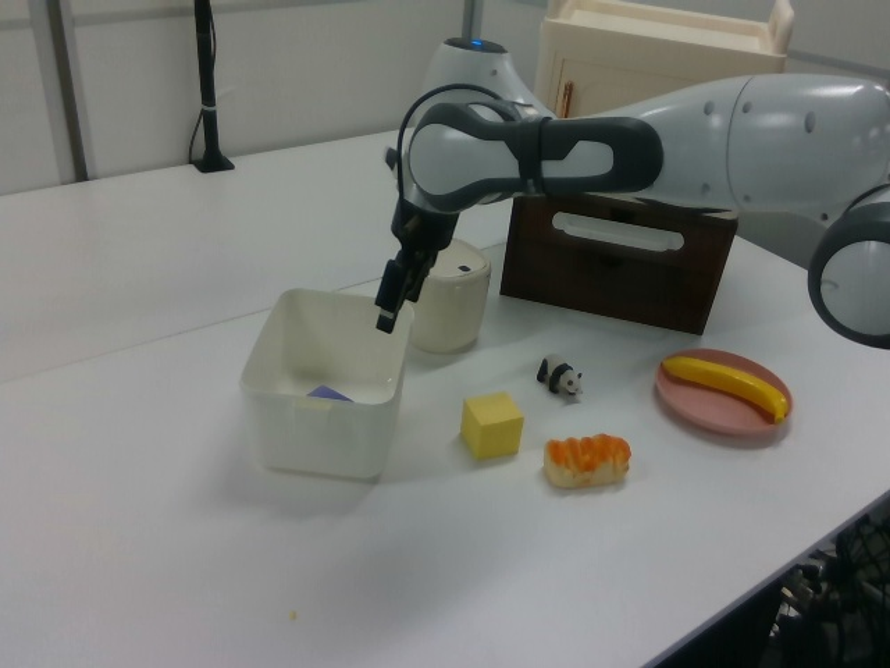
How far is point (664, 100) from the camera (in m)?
0.70
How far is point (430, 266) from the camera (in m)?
1.05
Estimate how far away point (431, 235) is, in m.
0.97
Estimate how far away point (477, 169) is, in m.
0.77
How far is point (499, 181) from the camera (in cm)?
76.4
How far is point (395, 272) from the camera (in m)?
0.96
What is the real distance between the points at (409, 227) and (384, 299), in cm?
8.9
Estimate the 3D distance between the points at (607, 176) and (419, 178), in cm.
18.9
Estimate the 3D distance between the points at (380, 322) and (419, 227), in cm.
12.9
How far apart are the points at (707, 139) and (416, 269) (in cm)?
41.6
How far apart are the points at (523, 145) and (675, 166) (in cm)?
13.2
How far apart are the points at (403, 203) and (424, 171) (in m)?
0.17
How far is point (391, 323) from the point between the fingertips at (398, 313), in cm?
5.2
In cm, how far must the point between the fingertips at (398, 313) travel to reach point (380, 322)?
5.8
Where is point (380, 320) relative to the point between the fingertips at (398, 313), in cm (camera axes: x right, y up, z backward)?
-1.9, -1.0, 5.5
